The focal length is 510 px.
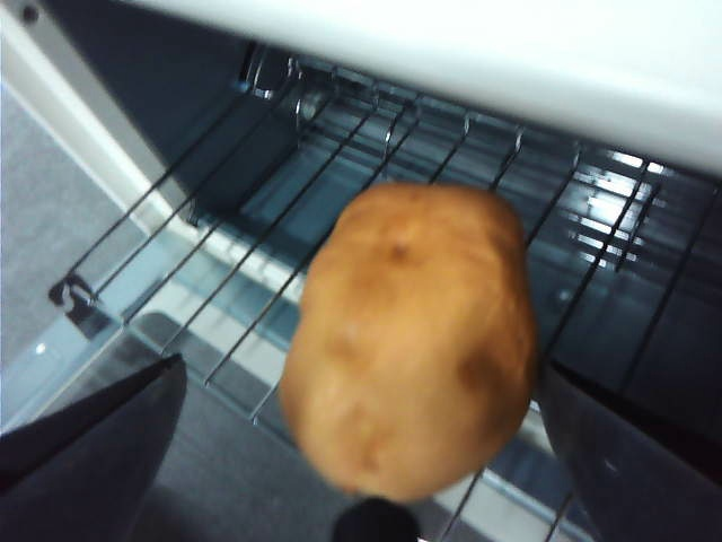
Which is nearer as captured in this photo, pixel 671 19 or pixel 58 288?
pixel 671 19

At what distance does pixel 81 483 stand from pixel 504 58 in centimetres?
9.4

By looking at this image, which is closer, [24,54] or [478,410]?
[478,410]

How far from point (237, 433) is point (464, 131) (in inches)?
7.83

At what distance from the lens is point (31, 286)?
1.089 feet

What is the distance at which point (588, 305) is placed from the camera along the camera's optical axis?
23.9 centimetres

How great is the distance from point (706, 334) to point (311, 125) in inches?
9.07

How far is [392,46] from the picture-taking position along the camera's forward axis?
6.6cm

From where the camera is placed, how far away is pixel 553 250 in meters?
0.26

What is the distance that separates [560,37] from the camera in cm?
5.6

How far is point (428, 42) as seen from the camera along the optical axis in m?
0.06

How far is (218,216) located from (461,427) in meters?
0.20

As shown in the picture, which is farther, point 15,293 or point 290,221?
point 15,293

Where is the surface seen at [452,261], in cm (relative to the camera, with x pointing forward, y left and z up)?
(11.7, -1.9, 0.2)

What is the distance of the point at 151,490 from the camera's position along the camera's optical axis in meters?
0.25

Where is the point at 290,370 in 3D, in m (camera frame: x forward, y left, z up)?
(0.129, 0.020, -0.026)

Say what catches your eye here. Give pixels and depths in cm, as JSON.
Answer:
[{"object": "potato", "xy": [412, 340], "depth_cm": 11.2}]

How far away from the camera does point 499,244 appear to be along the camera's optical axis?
12.2 centimetres
